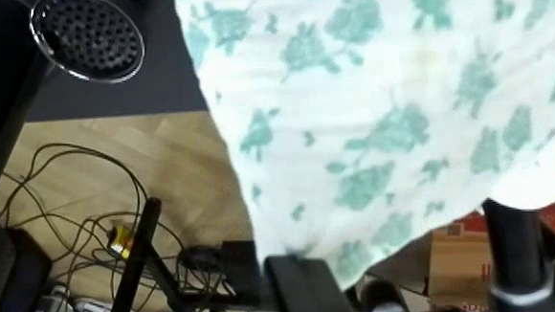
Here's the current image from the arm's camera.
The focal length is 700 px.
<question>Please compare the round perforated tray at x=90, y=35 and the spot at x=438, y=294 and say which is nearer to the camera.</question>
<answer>The round perforated tray at x=90, y=35 is closer to the camera.</answer>
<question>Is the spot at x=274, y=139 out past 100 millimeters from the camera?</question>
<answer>yes</answer>
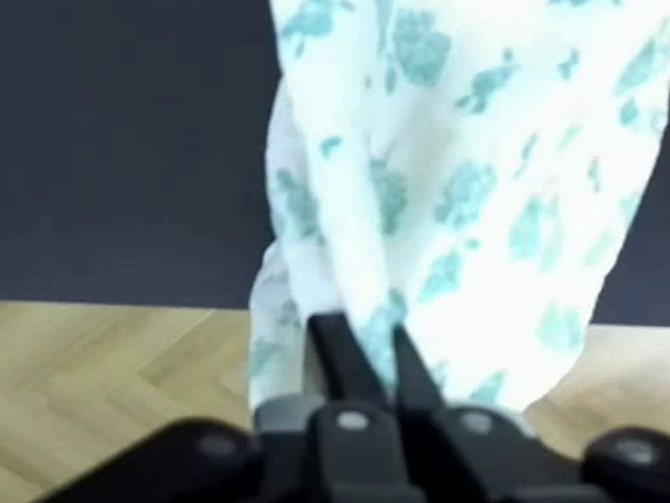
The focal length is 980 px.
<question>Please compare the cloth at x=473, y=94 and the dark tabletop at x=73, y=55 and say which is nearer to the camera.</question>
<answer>The cloth is closer to the camera.</answer>
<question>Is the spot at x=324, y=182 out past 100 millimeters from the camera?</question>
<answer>yes</answer>
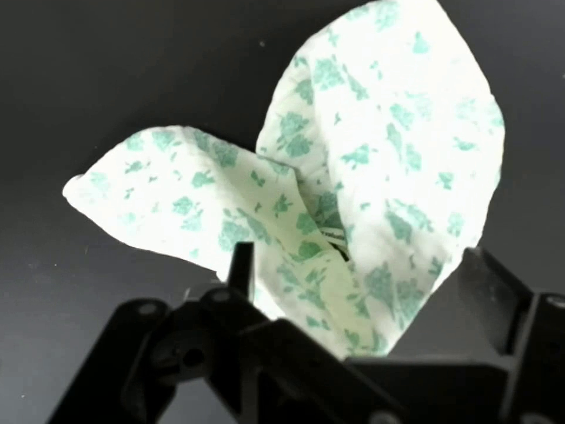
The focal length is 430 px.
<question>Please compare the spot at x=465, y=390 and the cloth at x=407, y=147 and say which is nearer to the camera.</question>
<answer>The spot at x=465, y=390 is closer to the camera.</answer>
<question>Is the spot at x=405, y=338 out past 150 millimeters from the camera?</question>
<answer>yes</answer>
